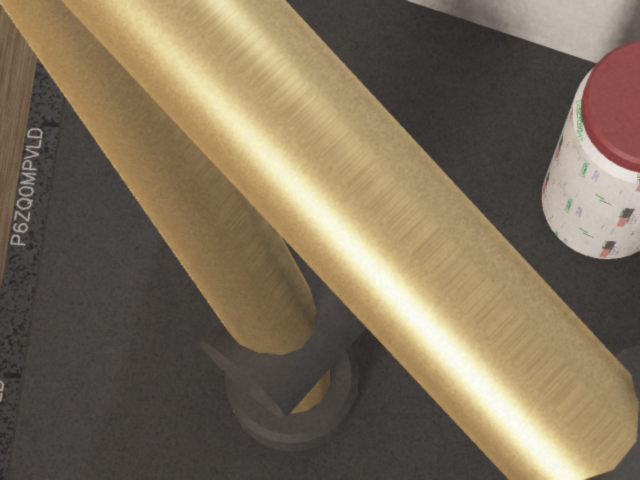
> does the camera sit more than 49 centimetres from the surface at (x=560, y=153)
yes
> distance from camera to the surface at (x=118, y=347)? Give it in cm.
83.0 centimetres
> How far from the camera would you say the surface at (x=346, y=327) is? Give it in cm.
68.7 centimetres
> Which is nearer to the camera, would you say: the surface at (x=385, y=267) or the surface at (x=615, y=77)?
the surface at (x=385, y=267)
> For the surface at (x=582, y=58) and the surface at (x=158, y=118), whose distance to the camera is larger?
the surface at (x=582, y=58)
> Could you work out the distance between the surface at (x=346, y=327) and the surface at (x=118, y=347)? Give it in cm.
19.4 centimetres
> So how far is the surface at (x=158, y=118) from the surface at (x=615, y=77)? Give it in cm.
29.0 centimetres
